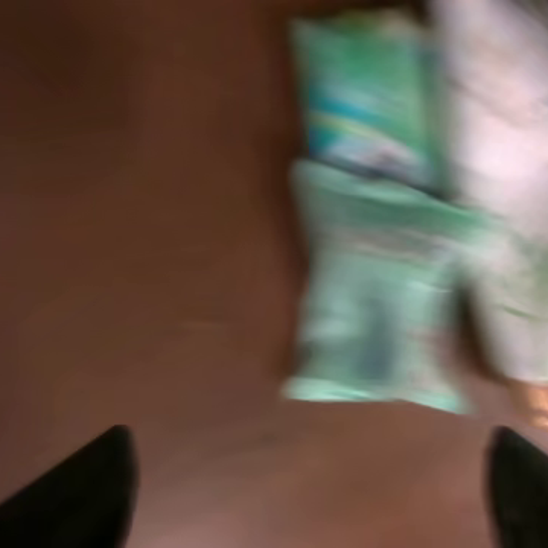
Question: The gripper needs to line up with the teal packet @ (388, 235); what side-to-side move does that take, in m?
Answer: Roughly 0.037 m right for the teal packet @ (388, 235).

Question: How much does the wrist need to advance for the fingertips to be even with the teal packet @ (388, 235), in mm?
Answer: 137 mm or so.

